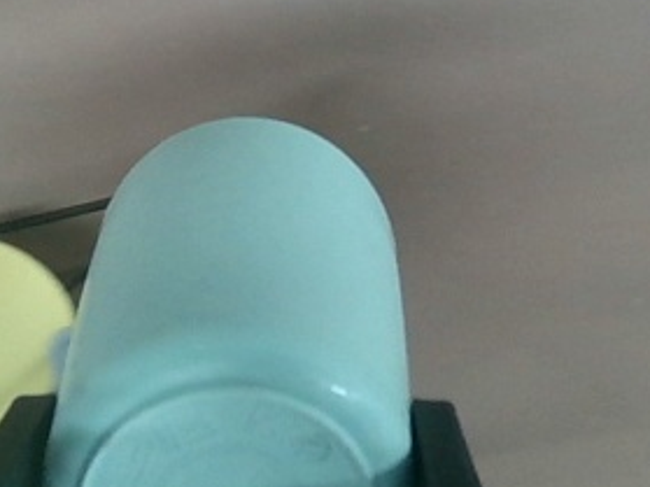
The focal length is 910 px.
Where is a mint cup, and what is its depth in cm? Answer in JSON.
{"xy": [238, 322], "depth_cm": 13.5}
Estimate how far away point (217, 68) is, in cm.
40.2
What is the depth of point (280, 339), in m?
0.13
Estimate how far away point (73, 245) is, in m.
0.42
